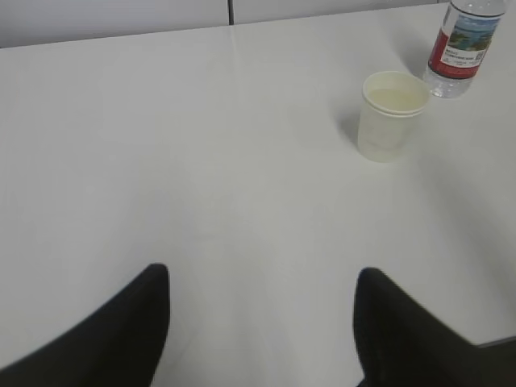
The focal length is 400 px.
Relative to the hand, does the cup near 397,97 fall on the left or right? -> right
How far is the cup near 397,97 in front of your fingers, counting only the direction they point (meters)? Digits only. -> 0.334
